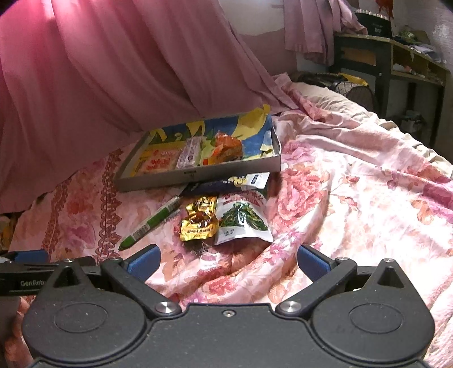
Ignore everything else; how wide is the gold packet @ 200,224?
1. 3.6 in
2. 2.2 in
2.
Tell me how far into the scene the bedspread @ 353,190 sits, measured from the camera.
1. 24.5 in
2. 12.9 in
2.
